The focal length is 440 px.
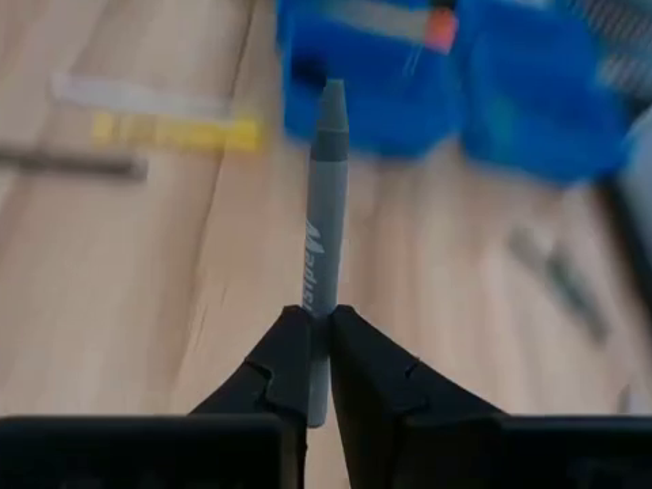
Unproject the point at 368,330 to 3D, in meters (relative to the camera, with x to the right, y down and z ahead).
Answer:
(0.009, 0.018, 0.092)

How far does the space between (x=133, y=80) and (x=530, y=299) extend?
38.3 centimetres

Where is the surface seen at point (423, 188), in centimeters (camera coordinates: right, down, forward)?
(8.6, -5.1, 40.9)

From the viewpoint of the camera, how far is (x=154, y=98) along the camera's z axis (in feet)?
1.18

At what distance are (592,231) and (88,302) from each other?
0.45 m

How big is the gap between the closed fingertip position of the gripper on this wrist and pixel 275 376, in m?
0.04

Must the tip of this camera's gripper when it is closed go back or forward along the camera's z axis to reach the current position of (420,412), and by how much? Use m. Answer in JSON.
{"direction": "back", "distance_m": 0.047}

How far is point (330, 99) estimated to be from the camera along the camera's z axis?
8.4 cm

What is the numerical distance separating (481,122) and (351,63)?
135 mm

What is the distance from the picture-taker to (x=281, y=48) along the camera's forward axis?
42.4 centimetres

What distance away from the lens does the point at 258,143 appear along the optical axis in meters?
0.37

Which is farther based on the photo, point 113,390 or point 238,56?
point 238,56

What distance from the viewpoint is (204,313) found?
0.936ft

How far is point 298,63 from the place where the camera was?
1.358 feet

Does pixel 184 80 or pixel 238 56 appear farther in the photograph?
pixel 238 56

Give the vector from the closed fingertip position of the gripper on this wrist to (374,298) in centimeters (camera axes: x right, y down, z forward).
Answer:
(3.6, 2.1, 22.5)

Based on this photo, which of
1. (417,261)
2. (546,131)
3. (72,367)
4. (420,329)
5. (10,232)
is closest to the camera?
(72,367)

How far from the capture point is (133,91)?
35.7cm

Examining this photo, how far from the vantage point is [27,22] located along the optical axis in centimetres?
35.6

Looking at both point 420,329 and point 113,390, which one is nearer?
point 113,390

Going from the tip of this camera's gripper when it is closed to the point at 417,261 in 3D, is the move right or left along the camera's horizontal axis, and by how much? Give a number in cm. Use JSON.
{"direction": "right", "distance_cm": 7.4}

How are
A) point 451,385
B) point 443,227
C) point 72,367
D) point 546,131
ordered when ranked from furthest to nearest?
1. point 546,131
2. point 443,227
3. point 72,367
4. point 451,385

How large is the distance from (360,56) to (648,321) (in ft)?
1.15

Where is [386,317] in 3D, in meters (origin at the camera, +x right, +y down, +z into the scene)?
(0.043, 0.053, 0.330)

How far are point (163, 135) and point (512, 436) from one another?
354mm

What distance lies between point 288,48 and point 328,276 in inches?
12.30

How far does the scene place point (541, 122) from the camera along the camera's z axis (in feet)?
1.69
